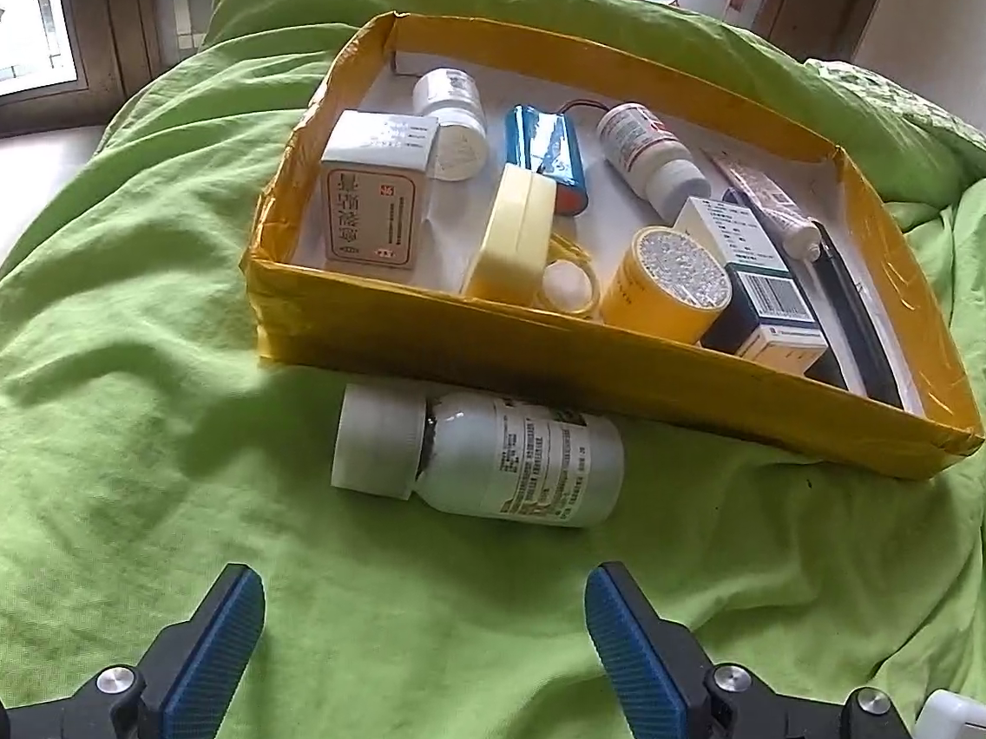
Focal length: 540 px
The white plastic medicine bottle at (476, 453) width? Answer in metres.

0.033

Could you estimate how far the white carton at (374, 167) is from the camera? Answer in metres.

0.149

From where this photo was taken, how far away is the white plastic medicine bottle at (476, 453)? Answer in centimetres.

13.5

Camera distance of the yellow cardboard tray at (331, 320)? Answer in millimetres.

142

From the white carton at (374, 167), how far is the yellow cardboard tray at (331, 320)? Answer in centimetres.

5.2

